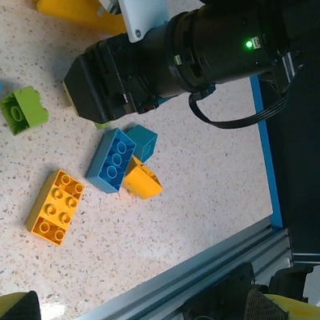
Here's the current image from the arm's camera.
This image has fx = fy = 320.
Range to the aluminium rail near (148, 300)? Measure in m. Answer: about 0.382 m
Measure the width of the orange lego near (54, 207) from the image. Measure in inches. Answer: about 1.4 in
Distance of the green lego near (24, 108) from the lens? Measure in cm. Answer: about 25.6 cm
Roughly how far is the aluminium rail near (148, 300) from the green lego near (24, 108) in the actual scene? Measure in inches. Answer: about 10.1 in
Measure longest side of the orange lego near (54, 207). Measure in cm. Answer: about 6.0 cm
